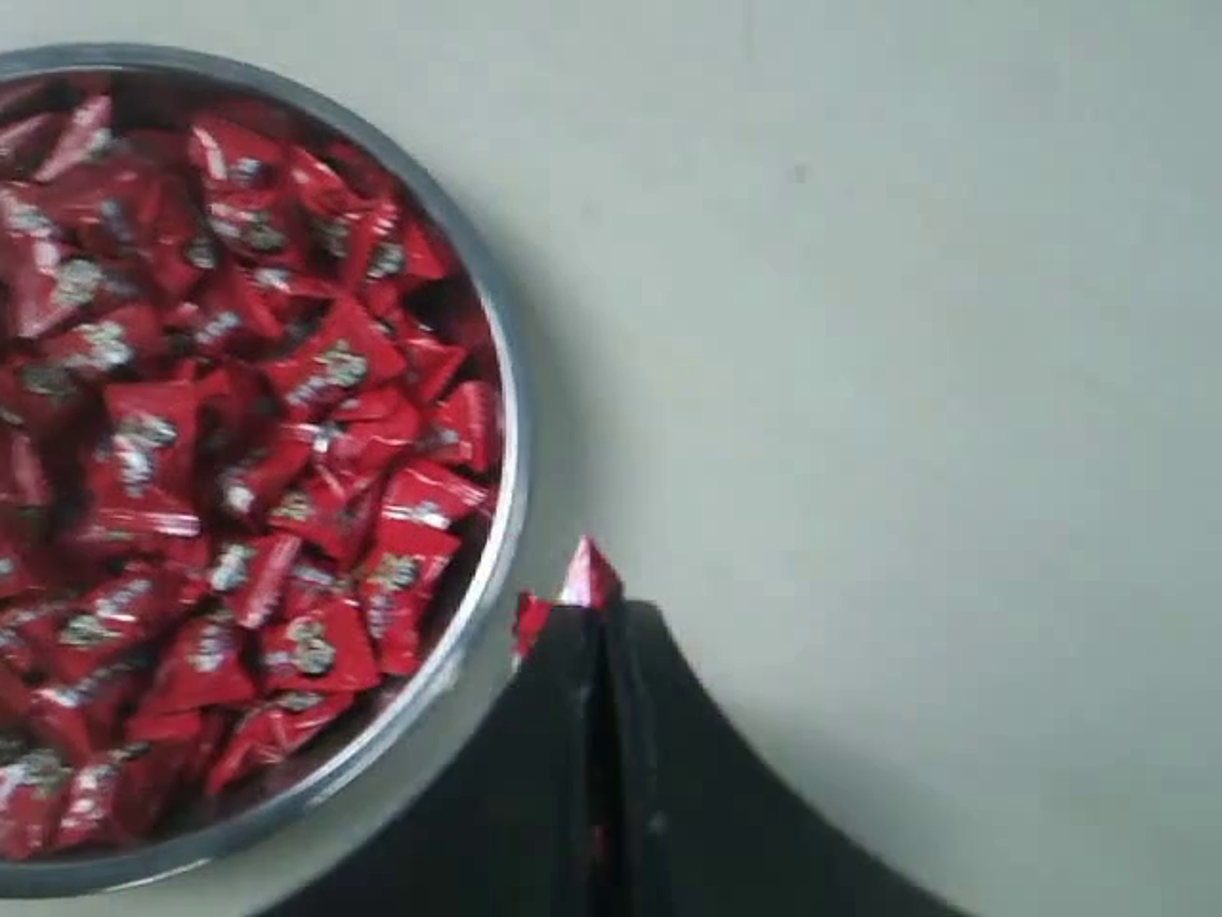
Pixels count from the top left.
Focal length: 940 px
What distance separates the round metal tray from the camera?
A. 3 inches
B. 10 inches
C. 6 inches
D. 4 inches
B
